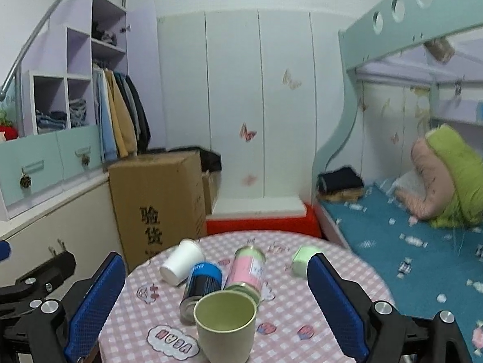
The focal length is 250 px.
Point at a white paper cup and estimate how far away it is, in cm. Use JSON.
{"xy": [174, 271], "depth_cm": 48.2}
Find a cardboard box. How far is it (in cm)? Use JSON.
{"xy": [211, 178], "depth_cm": 175.2}
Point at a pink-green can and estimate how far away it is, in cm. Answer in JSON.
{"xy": [245, 276], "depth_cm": 41.3}
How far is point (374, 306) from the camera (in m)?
0.063
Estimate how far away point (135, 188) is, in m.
1.249
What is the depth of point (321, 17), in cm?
148.0
